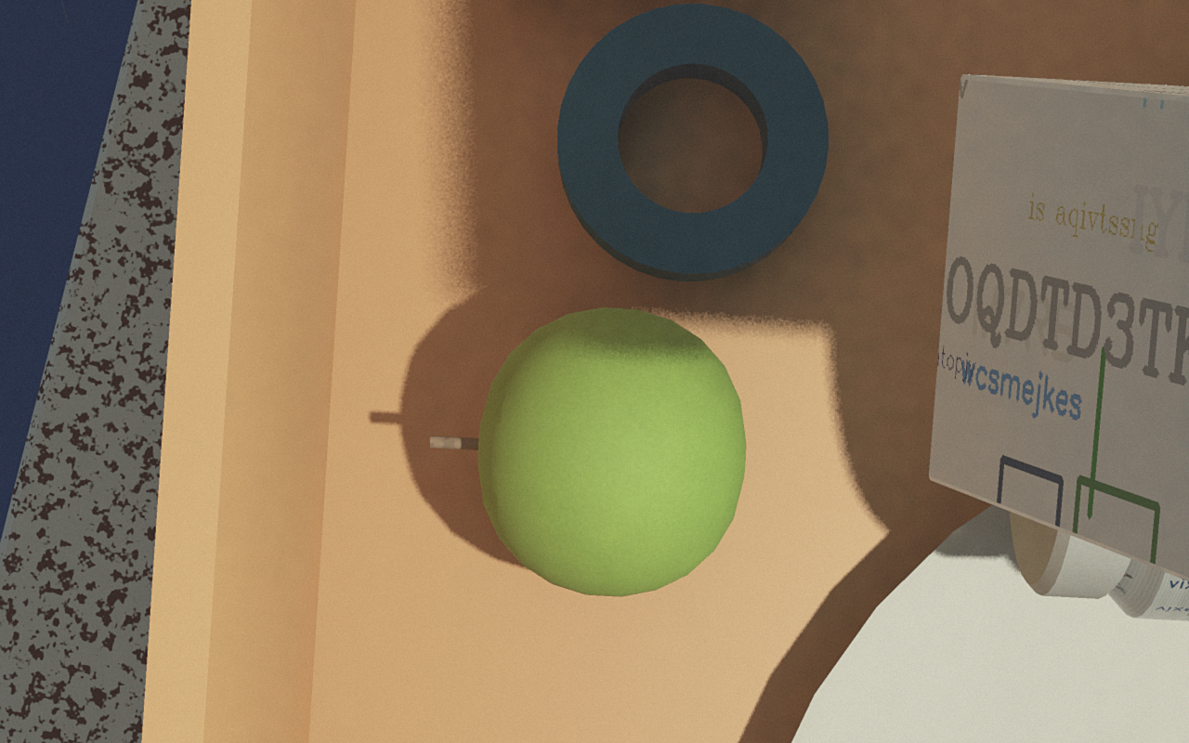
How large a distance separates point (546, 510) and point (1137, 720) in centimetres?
14.3

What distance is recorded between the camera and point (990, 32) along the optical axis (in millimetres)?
594

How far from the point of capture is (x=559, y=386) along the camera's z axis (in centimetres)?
53.4

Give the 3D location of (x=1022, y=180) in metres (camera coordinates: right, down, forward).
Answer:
(0.063, -0.028, 0.396)

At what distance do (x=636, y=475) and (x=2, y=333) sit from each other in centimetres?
79.4

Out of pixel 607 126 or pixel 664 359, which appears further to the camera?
pixel 607 126

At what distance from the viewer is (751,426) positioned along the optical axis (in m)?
0.589

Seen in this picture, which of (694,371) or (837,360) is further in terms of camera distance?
(837,360)

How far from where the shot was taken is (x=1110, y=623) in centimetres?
57.7

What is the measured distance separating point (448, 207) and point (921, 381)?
0.110 m

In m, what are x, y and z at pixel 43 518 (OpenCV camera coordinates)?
(-0.121, 0.032, 0.590)

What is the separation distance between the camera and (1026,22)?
1.948 ft

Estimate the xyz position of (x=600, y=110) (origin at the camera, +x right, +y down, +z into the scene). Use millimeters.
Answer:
(1, -56, 573)

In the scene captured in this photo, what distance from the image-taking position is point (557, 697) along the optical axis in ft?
1.920

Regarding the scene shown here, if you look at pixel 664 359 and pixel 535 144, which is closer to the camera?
pixel 664 359

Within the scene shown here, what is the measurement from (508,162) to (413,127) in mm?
22

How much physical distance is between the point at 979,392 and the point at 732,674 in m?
0.191

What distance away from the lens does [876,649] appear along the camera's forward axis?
0.566m

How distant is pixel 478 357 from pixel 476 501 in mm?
31

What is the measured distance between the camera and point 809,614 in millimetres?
586

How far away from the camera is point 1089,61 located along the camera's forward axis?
593 millimetres
